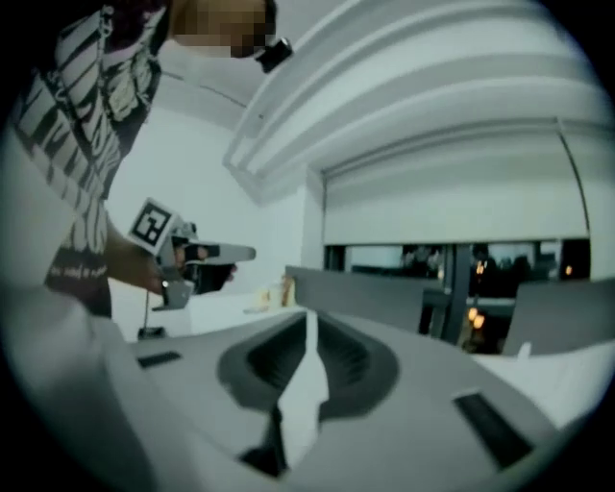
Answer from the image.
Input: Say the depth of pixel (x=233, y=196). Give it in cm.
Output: 140.6
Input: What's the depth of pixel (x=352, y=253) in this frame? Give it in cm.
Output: 112.7
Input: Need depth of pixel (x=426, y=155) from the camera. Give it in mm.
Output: 638
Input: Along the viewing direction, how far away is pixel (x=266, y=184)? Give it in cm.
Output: 155.1
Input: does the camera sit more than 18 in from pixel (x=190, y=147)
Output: yes
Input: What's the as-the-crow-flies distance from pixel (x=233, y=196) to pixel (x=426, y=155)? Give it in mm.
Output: 1702
